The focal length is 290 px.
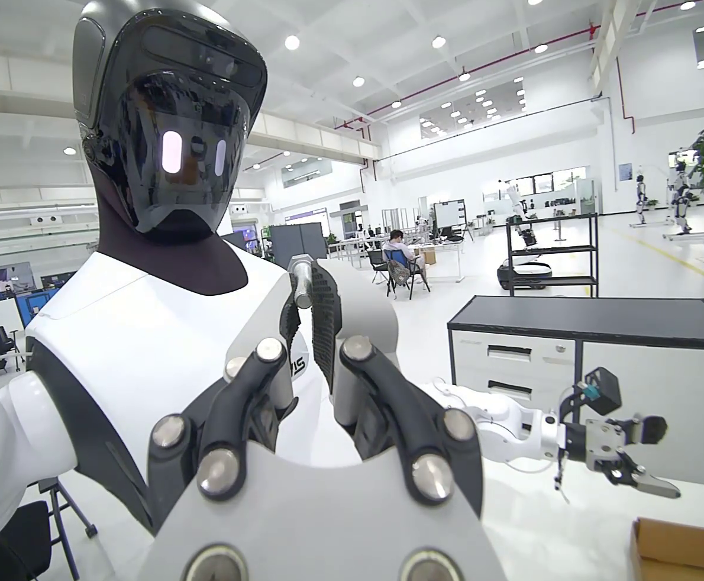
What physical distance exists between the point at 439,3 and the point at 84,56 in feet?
16.79

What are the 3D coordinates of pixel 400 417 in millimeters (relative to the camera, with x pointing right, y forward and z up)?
(11, 71, -31)

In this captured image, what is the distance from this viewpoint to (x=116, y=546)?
3.692ft

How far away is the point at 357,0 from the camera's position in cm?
331.4

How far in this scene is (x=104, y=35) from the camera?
173 millimetres

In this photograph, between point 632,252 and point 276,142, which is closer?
point 632,252

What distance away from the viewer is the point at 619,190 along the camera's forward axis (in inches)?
185.65

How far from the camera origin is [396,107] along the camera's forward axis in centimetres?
621.8

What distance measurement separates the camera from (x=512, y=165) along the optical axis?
5777mm

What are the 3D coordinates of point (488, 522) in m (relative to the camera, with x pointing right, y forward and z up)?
(0.262, 0.552, -0.450)

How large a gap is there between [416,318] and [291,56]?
14.193ft

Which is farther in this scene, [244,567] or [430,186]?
[430,186]

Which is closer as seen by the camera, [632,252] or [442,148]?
[632,252]

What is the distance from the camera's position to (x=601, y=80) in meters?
4.42

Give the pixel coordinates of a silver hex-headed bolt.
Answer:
(301,283)

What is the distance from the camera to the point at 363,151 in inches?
261.77

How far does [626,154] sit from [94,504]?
7520 mm

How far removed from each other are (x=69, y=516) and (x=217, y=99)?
217.3 centimetres
